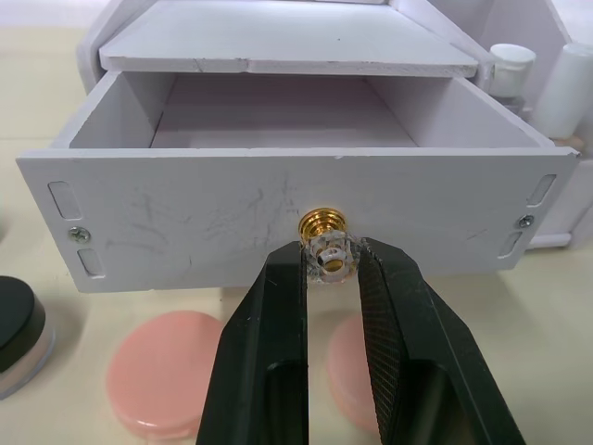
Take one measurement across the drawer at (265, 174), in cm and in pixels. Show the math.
Physical span ≈ 14.7 cm
Edge pixels: (29, 184), (576, 161)
Apparent span = sqrt((576 - 29)^2 + (184 - 161)^2) = 547 px
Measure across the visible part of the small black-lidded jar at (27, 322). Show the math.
Physical span ≈ 4.2 cm
Edge pixels: (27, 285), (27, 382)
Apparent span = 382 - 285 = 97 px
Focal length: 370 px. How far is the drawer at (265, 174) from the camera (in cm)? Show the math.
Depth = focal length * physical span / apparent span = 370 * 14.7 / 547 = 9.9 cm
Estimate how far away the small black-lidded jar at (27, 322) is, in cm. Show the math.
Depth = focal length * physical span / apparent span = 370 * 4.2 / 97 = 16.0 cm
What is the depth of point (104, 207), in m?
0.095
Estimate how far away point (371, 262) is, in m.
0.085
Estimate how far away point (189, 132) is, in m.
0.170
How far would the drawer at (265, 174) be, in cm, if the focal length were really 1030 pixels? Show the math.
Depth = focal length * physical span / apparent span = 1030 * 14.7 / 547 = 27.7 cm
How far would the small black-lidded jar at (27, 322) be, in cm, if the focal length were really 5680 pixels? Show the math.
Depth = focal length * physical span / apparent span = 5680 * 4.2 / 97 = 245.9 cm
